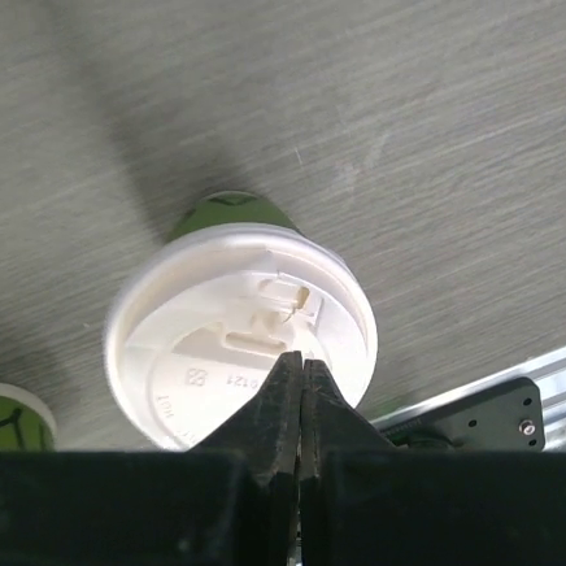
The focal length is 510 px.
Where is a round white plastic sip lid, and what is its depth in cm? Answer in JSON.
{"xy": [235, 295], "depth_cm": 13.7}
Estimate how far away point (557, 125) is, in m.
0.268
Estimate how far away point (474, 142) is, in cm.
26.4
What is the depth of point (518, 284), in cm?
30.9
